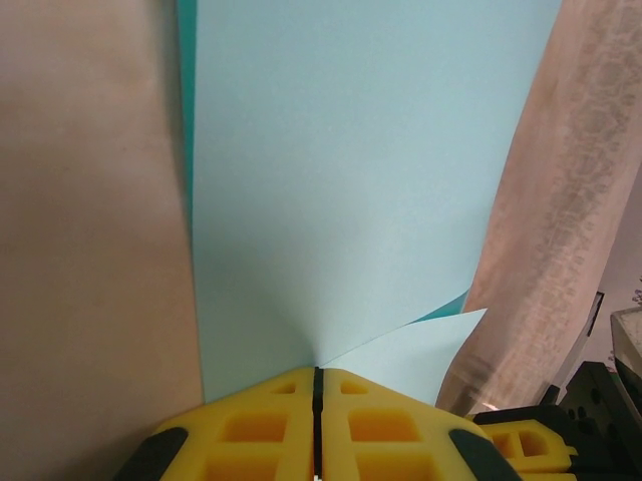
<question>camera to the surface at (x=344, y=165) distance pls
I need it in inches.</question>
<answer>~3.1 inches</answer>
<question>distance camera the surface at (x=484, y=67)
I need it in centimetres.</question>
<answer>~10.5 centimetres</answer>
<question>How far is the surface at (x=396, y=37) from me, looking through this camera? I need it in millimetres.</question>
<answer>~76 millimetres</answer>
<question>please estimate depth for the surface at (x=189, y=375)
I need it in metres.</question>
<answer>~0.068 metres</answer>
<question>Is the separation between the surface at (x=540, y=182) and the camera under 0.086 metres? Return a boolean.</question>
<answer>False</answer>
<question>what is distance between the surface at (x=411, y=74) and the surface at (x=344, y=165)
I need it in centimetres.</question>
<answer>~2.6 centimetres</answer>
